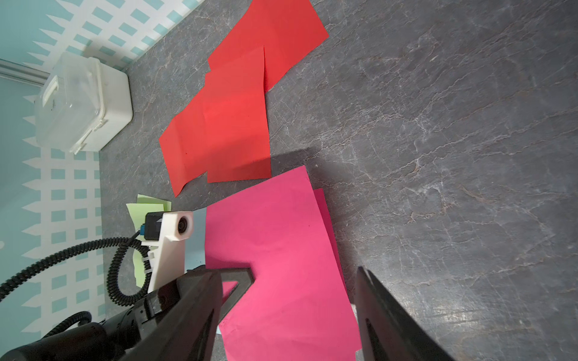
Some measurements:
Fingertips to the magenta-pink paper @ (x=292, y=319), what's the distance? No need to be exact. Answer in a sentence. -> The distance from the fingertips to the magenta-pink paper @ (x=292, y=319) is 0.16 m.
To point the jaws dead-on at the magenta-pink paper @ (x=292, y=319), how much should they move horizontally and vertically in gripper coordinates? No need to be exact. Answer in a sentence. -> The in-plane displacement from the gripper axis to the magenta-pink paper @ (x=292, y=319) amounts to 0.01 m right and 0.14 m down.
